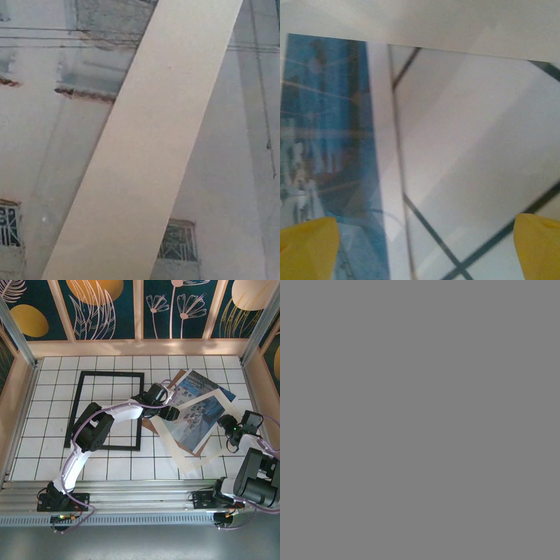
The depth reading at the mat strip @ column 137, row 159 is 12.0 centimeters.
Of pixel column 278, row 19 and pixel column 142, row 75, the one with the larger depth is pixel column 278, row 19.
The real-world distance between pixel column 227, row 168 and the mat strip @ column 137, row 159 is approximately 2.7 centimeters.
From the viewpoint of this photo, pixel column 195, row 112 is 13.1 centimeters away.
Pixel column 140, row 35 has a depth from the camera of 13.1 centimeters.
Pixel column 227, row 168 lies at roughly 12.9 centimeters from the camera.
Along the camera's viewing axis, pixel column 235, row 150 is 13.2 centimeters out.
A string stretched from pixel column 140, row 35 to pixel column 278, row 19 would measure 5.1 centimeters.
